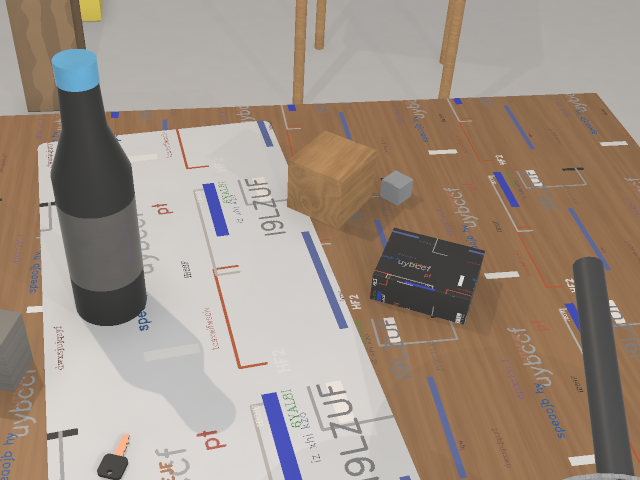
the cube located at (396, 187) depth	83.1 centimeters
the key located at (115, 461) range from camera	59.0 centimeters
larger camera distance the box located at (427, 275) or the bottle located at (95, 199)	the box
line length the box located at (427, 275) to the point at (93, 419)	29.9 centimeters
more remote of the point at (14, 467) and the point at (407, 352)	the point at (407, 352)
